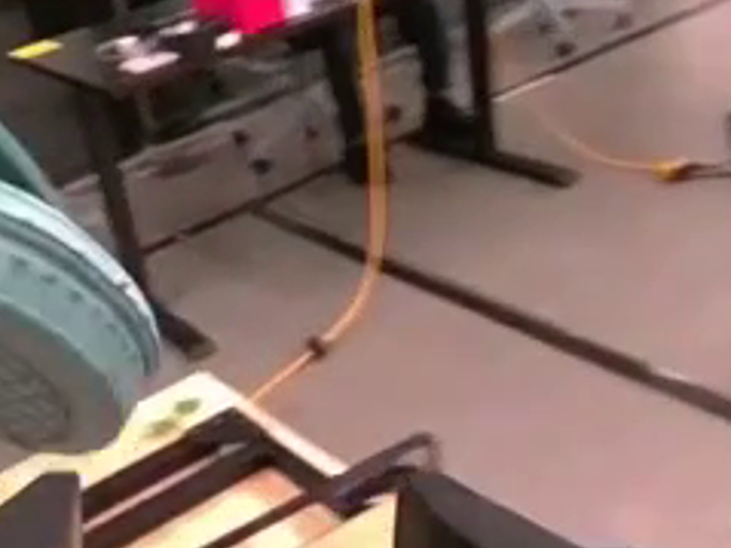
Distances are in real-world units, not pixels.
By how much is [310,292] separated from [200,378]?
188.9 cm

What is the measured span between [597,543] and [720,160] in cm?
176.5

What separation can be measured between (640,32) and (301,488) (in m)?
4.043

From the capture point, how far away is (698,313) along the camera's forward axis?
2.625m

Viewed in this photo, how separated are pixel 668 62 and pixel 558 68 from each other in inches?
15.87

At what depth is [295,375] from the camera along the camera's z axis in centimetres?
255.1

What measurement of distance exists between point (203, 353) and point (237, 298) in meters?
0.297

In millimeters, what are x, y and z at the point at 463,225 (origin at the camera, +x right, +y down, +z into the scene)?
(281, -146, 3211)

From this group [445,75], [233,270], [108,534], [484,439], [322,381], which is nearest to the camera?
[108,534]

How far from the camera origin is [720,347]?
97.72 inches

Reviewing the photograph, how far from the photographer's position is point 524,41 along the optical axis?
4.472 meters

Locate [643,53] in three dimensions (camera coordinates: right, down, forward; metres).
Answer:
(1.066, -0.867, 4.321)

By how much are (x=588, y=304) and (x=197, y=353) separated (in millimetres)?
1027

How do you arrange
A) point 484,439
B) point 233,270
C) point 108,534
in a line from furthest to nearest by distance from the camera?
point 233,270 → point 484,439 → point 108,534

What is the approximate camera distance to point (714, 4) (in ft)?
15.465

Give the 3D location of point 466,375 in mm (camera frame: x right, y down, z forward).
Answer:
(229, 247, 2483)

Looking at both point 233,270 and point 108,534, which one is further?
point 233,270

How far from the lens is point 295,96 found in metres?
4.137

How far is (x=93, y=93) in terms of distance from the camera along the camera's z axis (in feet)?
7.784

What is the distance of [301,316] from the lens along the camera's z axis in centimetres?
280.9

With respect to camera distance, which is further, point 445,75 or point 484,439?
point 445,75

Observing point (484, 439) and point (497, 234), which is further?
point (497, 234)

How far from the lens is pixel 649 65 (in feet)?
13.773
